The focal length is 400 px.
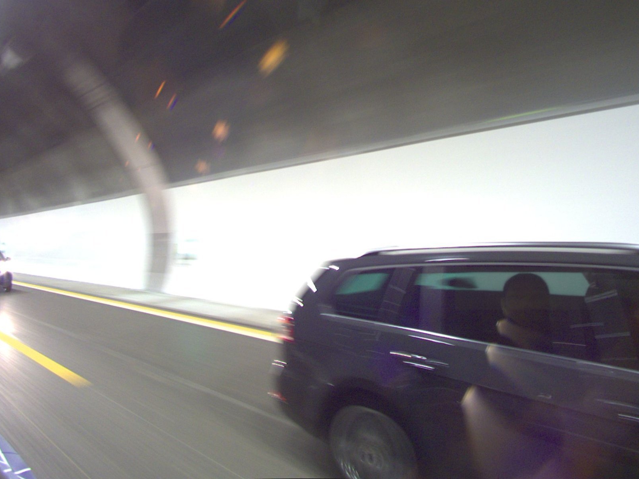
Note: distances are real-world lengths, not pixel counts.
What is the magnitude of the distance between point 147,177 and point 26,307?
15.2 ft

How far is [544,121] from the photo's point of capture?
542 centimetres

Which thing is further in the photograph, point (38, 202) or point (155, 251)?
point (38, 202)

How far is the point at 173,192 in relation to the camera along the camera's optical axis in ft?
37.1

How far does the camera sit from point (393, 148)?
267 inches

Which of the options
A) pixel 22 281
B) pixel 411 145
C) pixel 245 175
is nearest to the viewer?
pixel 411 145

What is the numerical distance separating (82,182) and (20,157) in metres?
4.20

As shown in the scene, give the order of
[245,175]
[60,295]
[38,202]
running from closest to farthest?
[245,175] < [60,295] < [38,202]

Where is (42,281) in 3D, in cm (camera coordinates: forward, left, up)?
(1506, 1073, -158)

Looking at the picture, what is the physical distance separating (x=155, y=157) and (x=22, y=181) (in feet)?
37.8

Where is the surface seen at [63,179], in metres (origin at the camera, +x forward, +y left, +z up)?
(15.41, 10.14, 2.32)

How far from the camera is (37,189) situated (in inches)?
693

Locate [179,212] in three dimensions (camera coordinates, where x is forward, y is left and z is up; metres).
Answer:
(11.29, 4.01, 0.77)

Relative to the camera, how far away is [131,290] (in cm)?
1167

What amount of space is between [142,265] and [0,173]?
477 inches

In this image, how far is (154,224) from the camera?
12.3m

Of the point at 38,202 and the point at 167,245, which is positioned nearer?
the point at 167,245

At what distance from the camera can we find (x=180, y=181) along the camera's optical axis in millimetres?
10908

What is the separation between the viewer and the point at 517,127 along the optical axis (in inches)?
221

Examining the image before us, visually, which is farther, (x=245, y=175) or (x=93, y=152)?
(x=93, y=152)

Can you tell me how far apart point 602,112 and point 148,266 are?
1196 centimetres

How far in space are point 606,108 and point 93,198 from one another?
1547 centimetres

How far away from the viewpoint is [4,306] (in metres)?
9.26
